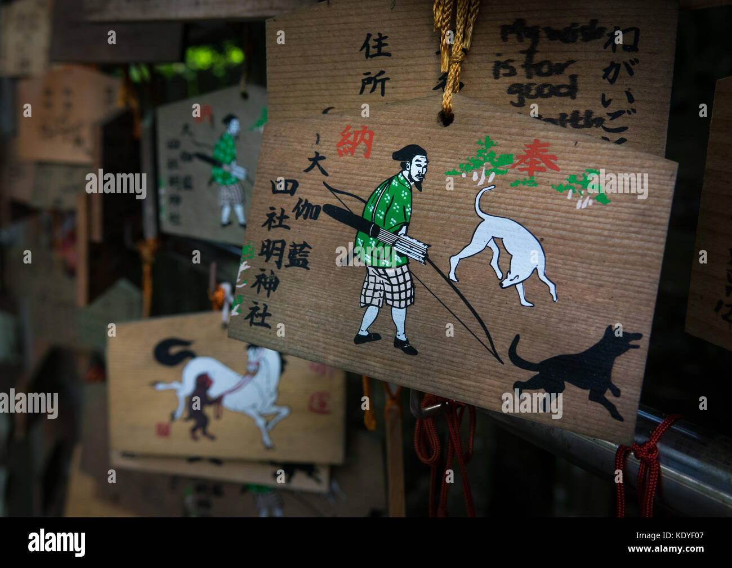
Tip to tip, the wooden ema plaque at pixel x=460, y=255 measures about fourteen centimetres.
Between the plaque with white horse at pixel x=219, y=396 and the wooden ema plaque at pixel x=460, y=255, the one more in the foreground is the wooden ema plaque.
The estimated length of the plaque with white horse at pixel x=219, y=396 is thirteen centimetres.
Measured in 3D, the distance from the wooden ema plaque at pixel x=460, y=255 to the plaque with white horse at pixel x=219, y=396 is nineteen centimetres.
